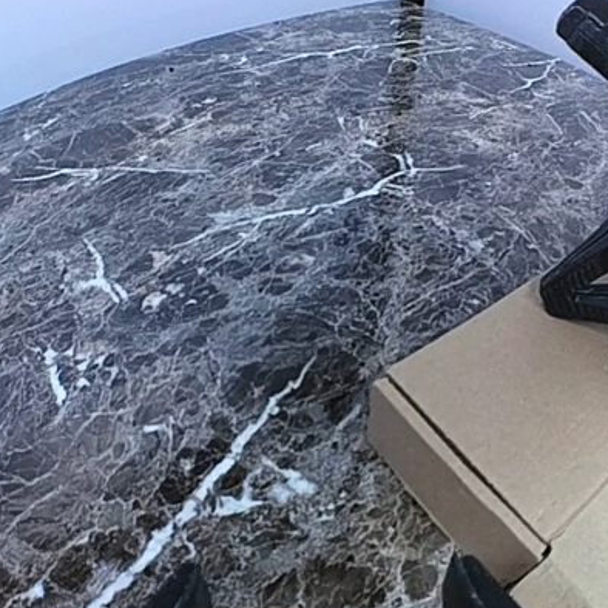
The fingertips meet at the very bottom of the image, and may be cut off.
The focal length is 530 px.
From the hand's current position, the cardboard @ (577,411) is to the right.
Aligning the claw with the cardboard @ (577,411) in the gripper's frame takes 3.9 inches right and 1.0 inches down.
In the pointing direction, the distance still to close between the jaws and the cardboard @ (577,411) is 3.6 inches.
